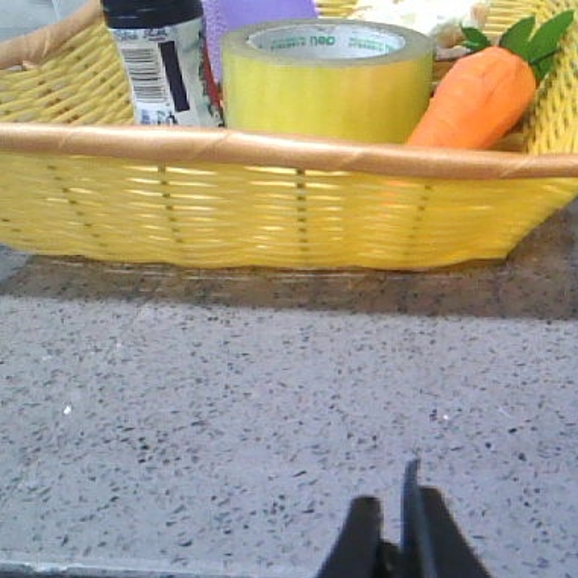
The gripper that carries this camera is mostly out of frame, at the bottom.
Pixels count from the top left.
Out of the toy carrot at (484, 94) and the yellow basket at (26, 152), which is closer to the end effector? The yellow basket is nearest.
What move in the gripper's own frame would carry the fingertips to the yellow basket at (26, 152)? Shift 0.120 m to the left, 0.044 m up and 0.153 m forward.
